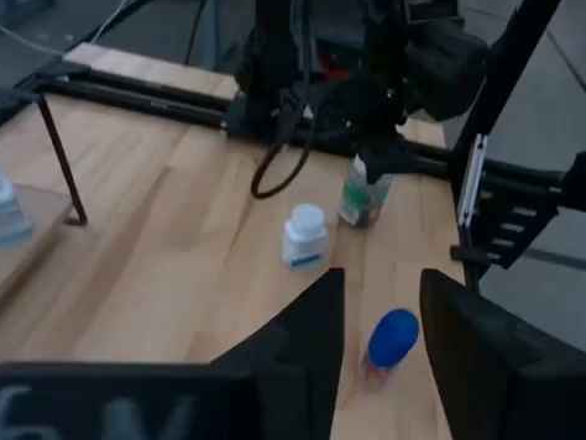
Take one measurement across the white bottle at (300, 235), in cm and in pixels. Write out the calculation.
Real size ≈ 5.4 cm
Opposite edges: (283, 235), (326, 235)
Size in the image = 326 - 283 = 43 px
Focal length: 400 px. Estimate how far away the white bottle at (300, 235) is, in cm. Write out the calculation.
Distance = focal length × real size / size in the image = 400 × 5.4 / 43 = 50.2 cm
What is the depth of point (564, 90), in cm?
323.6
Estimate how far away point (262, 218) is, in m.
0.592
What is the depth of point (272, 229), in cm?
58.1
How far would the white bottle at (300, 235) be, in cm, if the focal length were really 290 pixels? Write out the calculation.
Distance = focal length × real size / size in the image = 290 × 5.4 / 43 = 36.4 cm
